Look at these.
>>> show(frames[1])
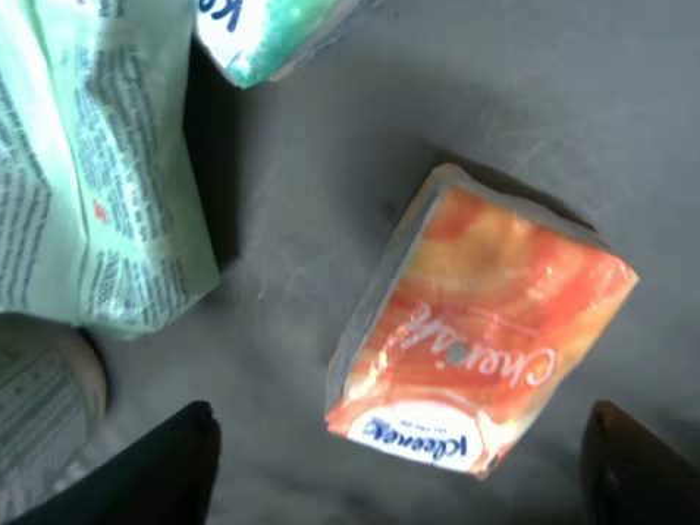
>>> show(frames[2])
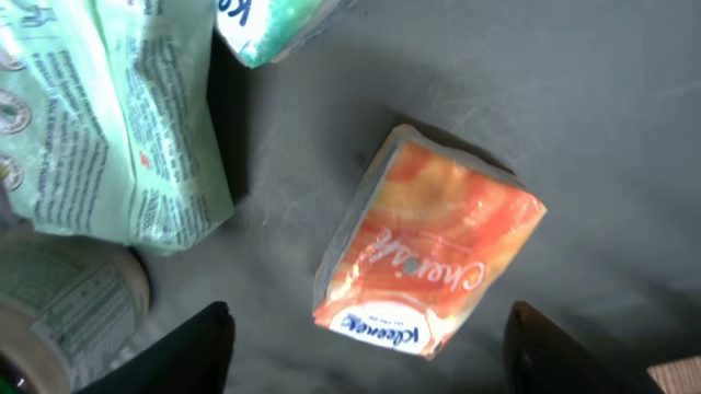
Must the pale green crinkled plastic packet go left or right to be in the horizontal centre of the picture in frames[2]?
Right.
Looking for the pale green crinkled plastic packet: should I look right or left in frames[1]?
Left.
